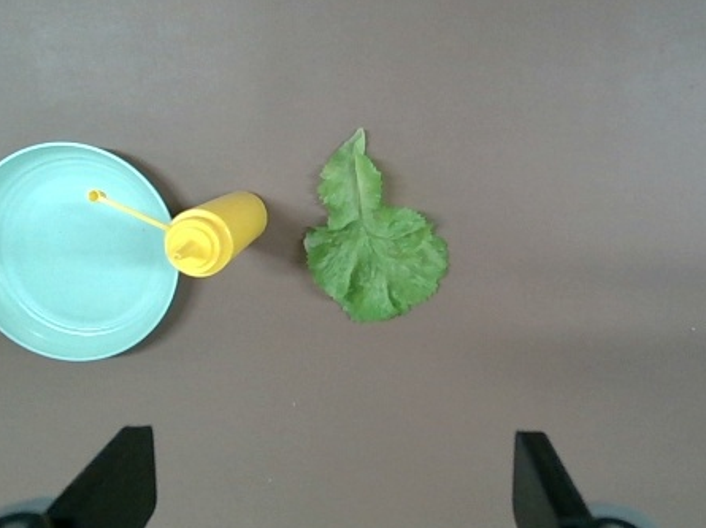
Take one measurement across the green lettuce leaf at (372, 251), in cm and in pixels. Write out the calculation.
Real size ≈ 14.6 cm
Edges: (319, 178), (413, 307)
Size in pixels = √((413 − 319)² + (307 − 178)²) = 160 px
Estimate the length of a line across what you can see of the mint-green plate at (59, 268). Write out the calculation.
Real size ≈ 19.6 cm
Edges: (69, 143), (69, 359)
Size in pixels = 359 − 143 = 216 px
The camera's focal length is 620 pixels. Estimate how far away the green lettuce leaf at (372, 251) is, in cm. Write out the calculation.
Distance from the camera = focal length × real size / size in pixels = 620 × 14.6 / 160 = 56.6 cm
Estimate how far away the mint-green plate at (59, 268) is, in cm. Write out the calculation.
Distance from the camera = focal length × real size / size in pixels = 620 × 19.6 / 216 = 56.3 cm
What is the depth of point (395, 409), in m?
0.58
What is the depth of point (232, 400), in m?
0.58
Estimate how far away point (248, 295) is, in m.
0.57
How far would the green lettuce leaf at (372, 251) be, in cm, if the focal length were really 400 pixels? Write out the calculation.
Distance from the camera = focal length × real size / size in pixels = 400 × 14.6 / 160 = 36.5 cm
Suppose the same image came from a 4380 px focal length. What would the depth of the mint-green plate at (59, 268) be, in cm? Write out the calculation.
Distance from the camera = focal length × real size / size in pixels = 4380 × 19.6 / 216 = 397.4 cm
